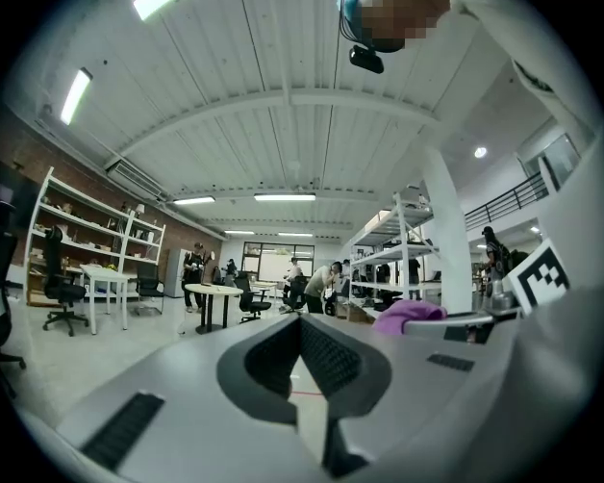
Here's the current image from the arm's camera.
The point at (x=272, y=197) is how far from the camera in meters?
2.60
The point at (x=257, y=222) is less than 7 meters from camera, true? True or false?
true
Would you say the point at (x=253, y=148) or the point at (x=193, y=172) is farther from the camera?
point at (x=193, y=172)
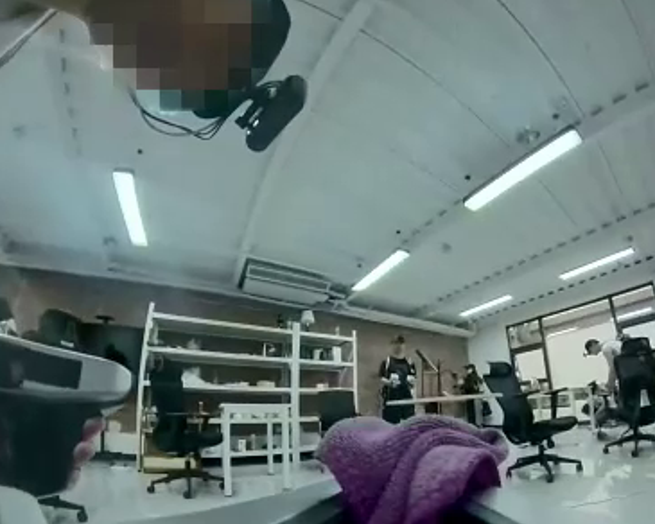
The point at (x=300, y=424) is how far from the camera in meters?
3.62
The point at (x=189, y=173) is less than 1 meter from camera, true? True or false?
false
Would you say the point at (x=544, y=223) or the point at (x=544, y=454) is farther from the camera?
point at (x=544, y=223)
